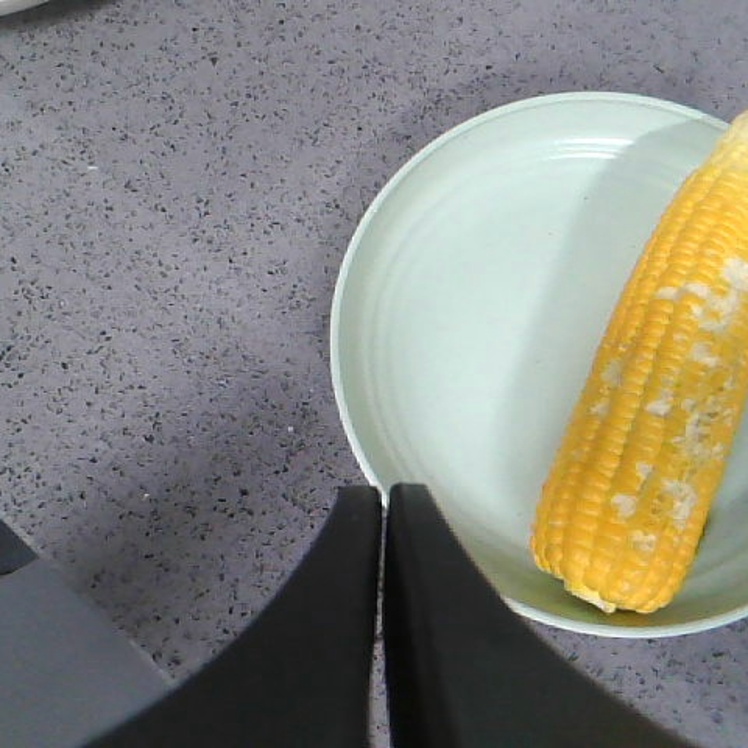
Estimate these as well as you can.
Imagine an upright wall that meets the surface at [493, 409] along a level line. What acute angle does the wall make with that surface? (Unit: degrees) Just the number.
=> 85
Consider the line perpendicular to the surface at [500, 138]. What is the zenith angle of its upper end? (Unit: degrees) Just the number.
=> 38
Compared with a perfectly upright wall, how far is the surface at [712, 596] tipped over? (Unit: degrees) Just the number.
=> 38
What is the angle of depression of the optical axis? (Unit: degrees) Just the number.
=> 76
